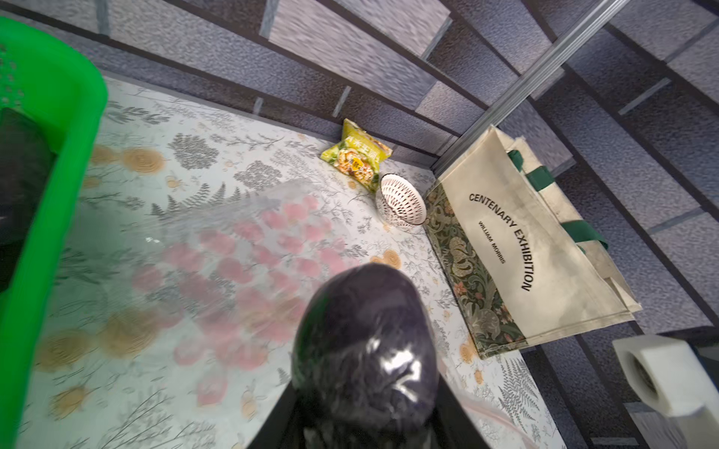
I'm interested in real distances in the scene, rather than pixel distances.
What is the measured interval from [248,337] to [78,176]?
0.195 m

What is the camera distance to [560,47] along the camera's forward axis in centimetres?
56.6

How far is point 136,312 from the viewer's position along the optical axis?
23.7 centimetres

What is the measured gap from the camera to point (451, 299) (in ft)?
1.660

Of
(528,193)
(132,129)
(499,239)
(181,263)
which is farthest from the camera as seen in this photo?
(499,239)

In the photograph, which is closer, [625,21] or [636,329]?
[636,329]

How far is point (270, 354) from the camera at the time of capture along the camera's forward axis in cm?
28.2

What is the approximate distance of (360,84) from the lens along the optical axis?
51.2cm

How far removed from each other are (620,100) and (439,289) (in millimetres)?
501

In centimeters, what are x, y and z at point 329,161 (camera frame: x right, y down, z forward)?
(-6.5, -11.3, 49.5)

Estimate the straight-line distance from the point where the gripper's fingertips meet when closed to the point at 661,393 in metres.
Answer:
0.156

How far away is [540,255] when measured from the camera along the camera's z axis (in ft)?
1.320

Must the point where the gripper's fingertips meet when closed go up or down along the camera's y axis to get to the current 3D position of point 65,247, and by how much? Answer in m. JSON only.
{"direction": "up", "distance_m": 0.029}

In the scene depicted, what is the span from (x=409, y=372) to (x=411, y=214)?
46.4 centimetres

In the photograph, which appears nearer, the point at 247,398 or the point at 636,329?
the point at 247,398

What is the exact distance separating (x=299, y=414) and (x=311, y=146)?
18.97 inches

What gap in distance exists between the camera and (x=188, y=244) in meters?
0.291

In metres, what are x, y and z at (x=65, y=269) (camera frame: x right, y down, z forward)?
(-0.267, 0.039, 0.226)

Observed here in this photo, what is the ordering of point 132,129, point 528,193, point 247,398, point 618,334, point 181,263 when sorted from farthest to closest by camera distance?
point 618,334
point 528,193
point 132,129
point 181,263
point 247,398

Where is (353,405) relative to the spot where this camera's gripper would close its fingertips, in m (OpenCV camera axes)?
(-0.003, -0.008, -0.033)

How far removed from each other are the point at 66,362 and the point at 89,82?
0.721 feet

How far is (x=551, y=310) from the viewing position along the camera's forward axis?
1.306 ft

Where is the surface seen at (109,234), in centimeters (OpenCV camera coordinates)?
(-25.8, 1.1, 25.6)

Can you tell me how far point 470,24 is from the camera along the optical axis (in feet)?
1.590

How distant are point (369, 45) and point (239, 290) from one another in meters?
0.438

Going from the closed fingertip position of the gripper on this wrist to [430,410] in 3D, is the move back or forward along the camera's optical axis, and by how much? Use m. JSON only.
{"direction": "back", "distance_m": 0.028}

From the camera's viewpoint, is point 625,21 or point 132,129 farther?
point 625,21
